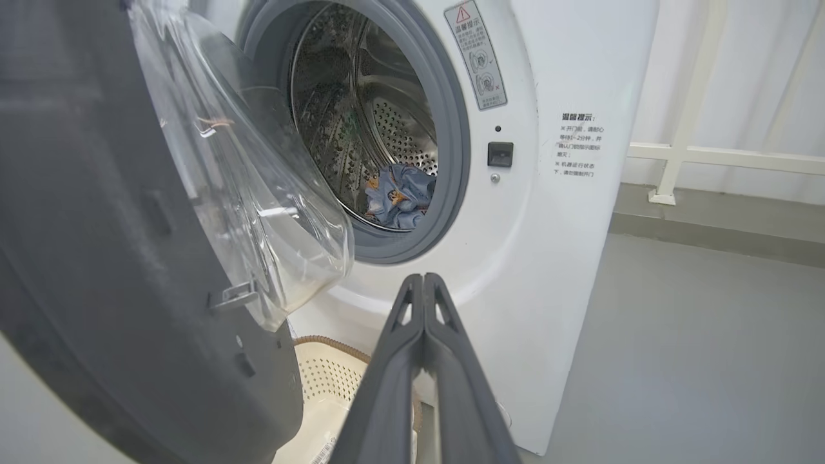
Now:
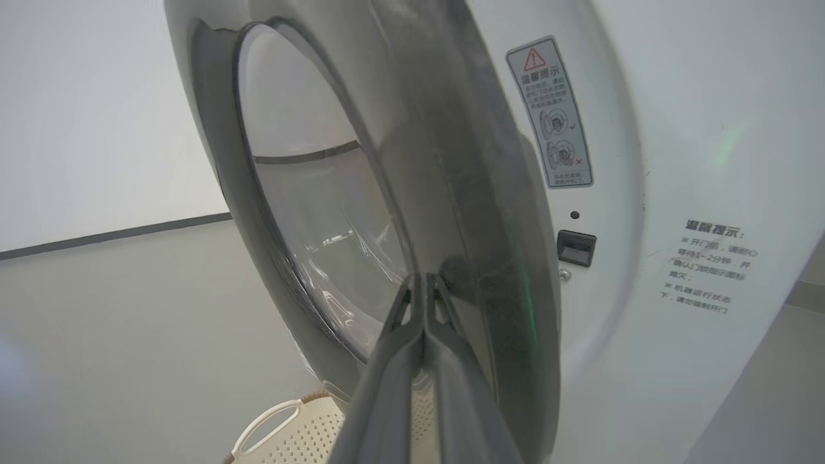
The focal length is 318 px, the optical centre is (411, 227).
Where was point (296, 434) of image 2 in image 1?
[302, 368]
